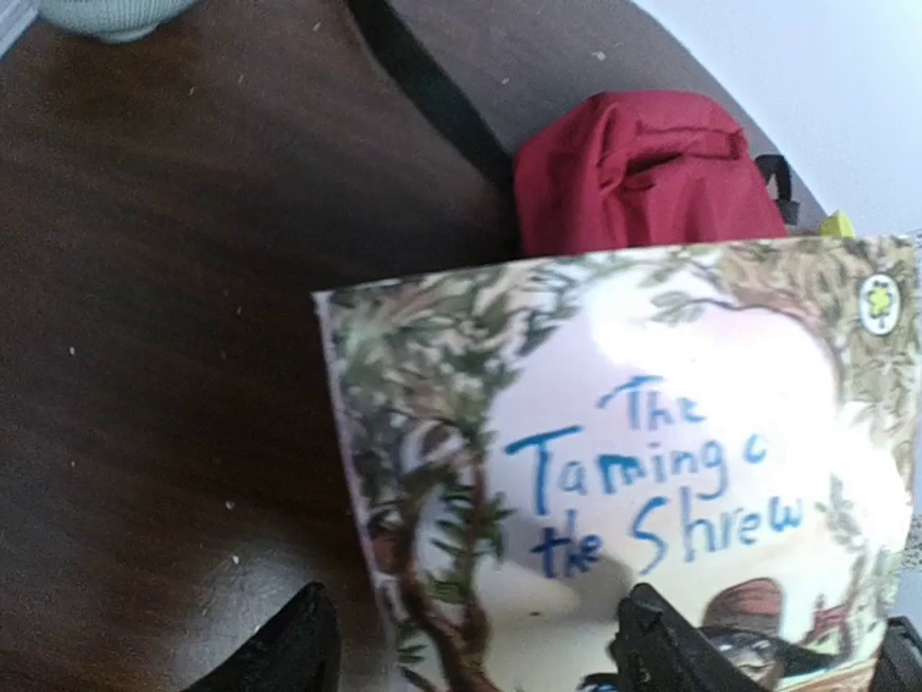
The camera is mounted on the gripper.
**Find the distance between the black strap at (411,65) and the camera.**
approximately 24.2cm

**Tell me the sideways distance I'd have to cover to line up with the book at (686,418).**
right by 4.2cm

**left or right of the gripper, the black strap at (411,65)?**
left

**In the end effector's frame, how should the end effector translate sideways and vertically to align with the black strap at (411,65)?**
left by 3.9cm, up by 14.1cm

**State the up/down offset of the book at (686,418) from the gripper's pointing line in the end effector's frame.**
up by 3.8cm

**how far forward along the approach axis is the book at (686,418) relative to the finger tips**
approximately 1.6cm

